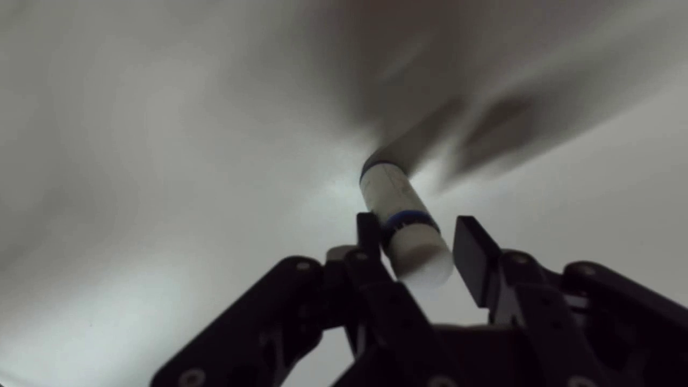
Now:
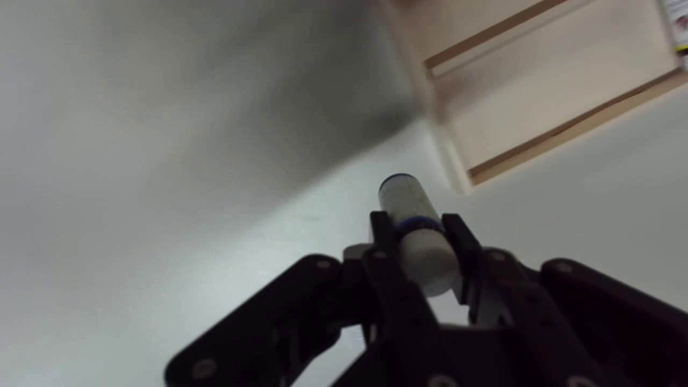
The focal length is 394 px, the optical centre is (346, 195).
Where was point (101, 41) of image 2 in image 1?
out of view
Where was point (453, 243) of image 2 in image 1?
on the gripper
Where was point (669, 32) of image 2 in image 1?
out of view
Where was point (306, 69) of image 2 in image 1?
out of view
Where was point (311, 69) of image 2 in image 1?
out of view
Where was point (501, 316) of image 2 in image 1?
on the gripper
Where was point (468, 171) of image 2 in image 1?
out of view
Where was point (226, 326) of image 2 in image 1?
on the gripper
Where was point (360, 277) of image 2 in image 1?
on the gripper
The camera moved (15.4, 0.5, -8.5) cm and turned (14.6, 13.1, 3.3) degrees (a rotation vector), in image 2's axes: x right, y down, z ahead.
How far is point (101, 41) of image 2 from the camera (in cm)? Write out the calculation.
In image 1: out of view, so can't triangulate
Estimated depth ≈ 26.5 cm
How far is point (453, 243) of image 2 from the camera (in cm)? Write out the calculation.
In image 1: it moves with the camera, so can't triangulate
Estimated depth ≈ 14.8 cm
